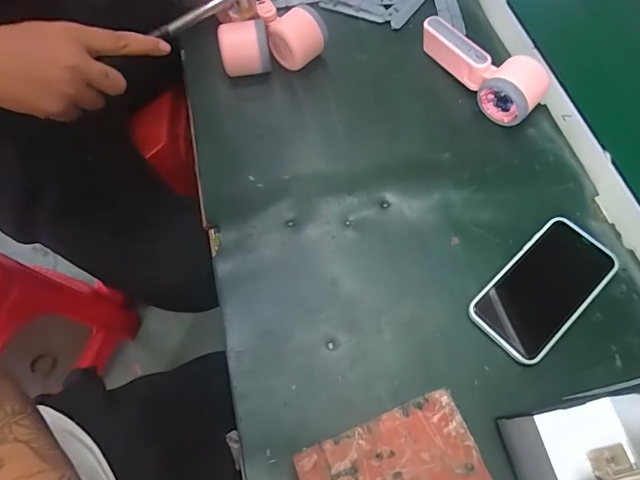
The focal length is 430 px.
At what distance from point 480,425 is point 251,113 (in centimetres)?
40.7

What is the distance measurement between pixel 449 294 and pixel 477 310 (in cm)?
2.9

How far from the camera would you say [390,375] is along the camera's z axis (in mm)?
378

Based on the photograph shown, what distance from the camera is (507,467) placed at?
34.3cm

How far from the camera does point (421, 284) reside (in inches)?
16.46

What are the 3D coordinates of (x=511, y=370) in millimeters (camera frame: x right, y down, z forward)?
(170, 116, 374)

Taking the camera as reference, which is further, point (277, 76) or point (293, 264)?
point (277, 76)

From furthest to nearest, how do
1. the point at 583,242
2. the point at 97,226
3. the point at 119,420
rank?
the point at 97,226 → the point at 119,420 → the point at 583,242

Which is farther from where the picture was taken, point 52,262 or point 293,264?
point 52,262

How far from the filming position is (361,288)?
420 mm

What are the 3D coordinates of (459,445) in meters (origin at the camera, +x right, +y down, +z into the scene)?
(0.105, 0.154, 0.318)

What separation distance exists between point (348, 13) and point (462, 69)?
0.184m

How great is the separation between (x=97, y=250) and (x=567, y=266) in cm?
57.7

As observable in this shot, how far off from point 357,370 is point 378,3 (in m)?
0.484

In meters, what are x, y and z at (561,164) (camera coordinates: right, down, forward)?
(0.264, -0.082, 0.459)

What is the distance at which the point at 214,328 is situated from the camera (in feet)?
3.748

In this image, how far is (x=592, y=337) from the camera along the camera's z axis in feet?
1.241

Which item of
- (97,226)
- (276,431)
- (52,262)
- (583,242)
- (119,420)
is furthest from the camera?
(52,262)

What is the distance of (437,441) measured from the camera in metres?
0.320

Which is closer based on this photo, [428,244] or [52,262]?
[428,244]

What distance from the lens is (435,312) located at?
0.405m

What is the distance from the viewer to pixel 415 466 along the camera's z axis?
1.026 ft

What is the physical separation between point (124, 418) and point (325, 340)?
29.8 centimetres
